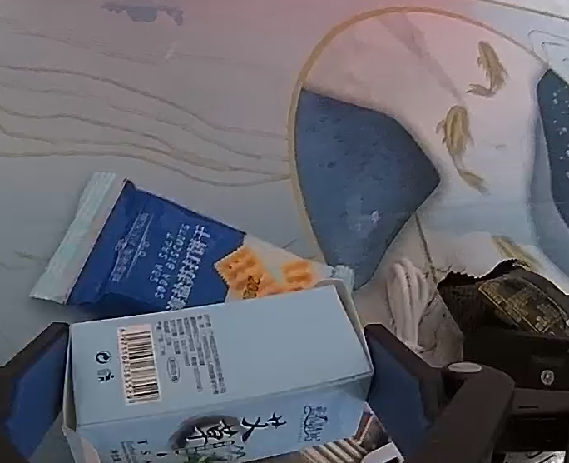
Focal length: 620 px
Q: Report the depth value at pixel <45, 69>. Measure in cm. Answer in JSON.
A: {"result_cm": 21.7}
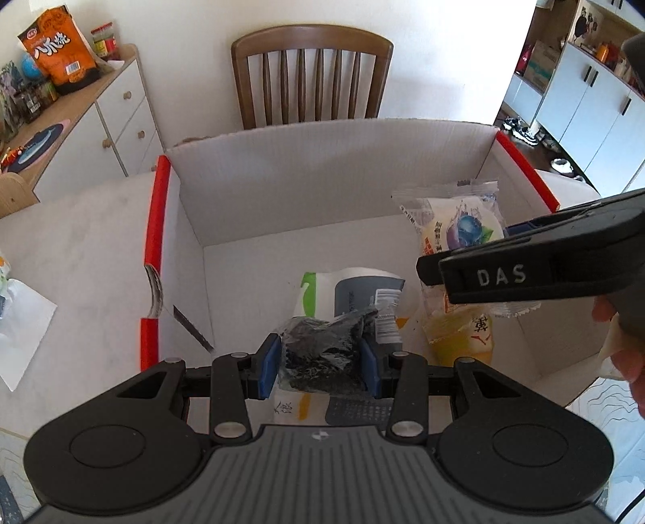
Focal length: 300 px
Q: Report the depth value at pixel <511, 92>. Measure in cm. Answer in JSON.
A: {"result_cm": 194.8}
